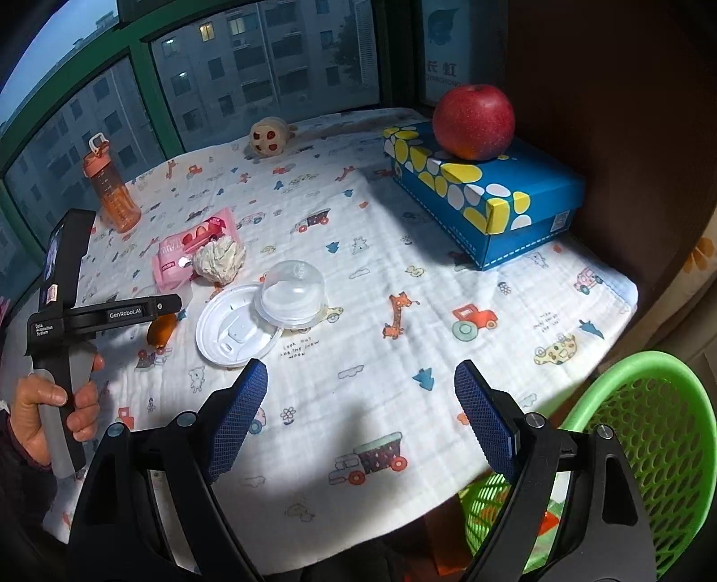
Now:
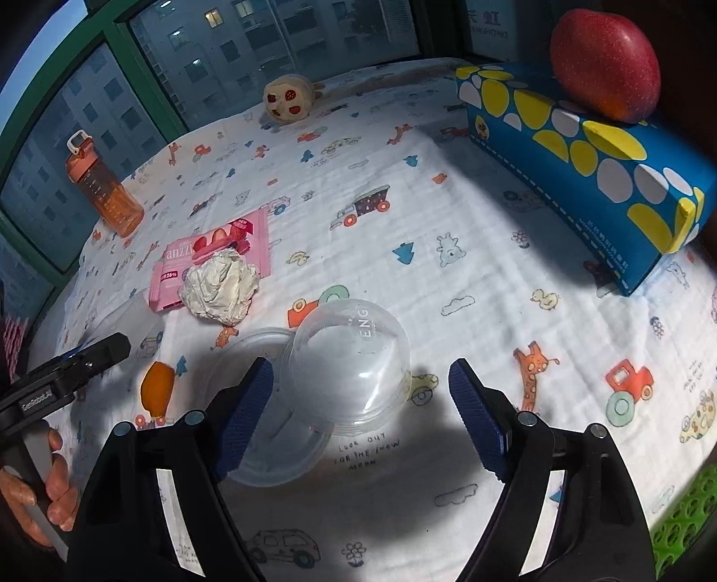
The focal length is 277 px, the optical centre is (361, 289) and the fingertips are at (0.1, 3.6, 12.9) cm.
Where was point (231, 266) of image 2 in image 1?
[233, 243]
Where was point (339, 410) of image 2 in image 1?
[284, 317]
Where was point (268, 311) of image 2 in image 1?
[247, 278]
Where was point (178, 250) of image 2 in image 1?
[170, 244]
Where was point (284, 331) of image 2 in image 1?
[256, 284]
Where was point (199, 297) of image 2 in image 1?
[210, 257]
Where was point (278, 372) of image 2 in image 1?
[251, 305]
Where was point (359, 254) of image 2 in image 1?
[306, 247]
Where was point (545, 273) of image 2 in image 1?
[418, 257]
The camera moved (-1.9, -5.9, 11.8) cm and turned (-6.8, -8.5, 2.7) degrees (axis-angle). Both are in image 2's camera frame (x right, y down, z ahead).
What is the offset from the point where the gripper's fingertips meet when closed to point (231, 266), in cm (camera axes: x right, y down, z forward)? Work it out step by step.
Same point in image 1: (233, 243)
Lens distortion: small
Without the rotation = (233, 243) rotated by (6.8, 8.5, -2.7) degrees = (275, 217)
Disparity in y = 217 - 266 = -49 px
Pixels from centre = 217 - 289 = -72 px
Depth = (focal length * move down - pixels from centre * move ahead) / disparity = (277 * (-5.9) - (-72) * 11.8) / (-49) = (-1634.3 - (-849.6)) / (-49) = -784.7 / (-49) = 16.0 cm
Right of the camera: about -8.2 cm
Down from the camera: about -1.5 cm
From the fingertips = (right, down, depth) - fingertips = (-8.2, -1.5, 16.0) - (0.1, 3.6, 12.9) = (-8.3, -5.1, 3.1) cm
Would closing now pinch that exact spot? no
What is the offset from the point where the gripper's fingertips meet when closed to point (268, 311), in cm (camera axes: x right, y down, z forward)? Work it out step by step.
Same point in image 1: (247, 278)
Lens distortion: small
Without the rotation = (247, 278) rotated by (6.8, 8.5, -2.7) degrees = (291, 250)
Disparity in y = 250 - 311 = -61 px
Pixels from centre = 250 - 289 = -39 px
Depth = (focal length * move down - pixels from centre * move ahead) / disparity = (277 * (-5.9) - (-39) * 11.8) / (-61) = (-1634.3 - (-460.2)) / (-61) = -1174.1 / (-61) = 19.2 cm
Right of the camera: about -6.7 cm
Down from the camera: about 1.6 cm
From the fingertips = (right, down, depth) - fingertips = (-6.7, 1.6, 19.2) - (0.1, 3.6, 12.9) = (-6.8, -2.0, 6.3) cm
Would closing now pinch that exact spot? no
